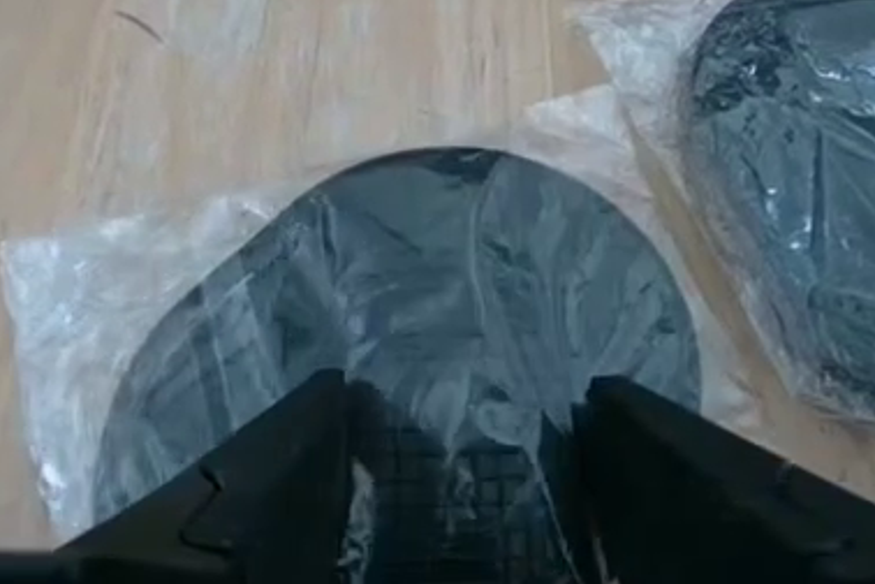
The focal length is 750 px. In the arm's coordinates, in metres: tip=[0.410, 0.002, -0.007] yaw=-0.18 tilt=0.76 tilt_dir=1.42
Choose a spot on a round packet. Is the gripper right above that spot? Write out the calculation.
Round packet: pixel (408, 353)
Where the gripper would land: (460, 401)
Offset right in the picture: about -0.007 m
Offset up in the picture: about 0.002 m
Picture right, in the arm's axes = (cos(yaw), sin(yaw)) = (cos(-0.18), sin(-0.18)) = (0.984, -0.179)
Picture up, in the arm's axes = (-sin(yaw), cos(yaw)) = (0.179, 0.984)
Move = offset right * picture right + offset up * picture up = -0.007 * (0.984, -0.179) + 0.002 * (0.179, 0.984) = (-0.007, 0.003) m
New position = tip + move = (0.410, 0.002) + (-0.007, 0.003) = (0.403, 0.005) m
Length of the move = sqrt((-0.007)^2 + 0.003^2) = 0.008 m
Lined up (within 0.02 m)? 0.008 < 0.02, so yes
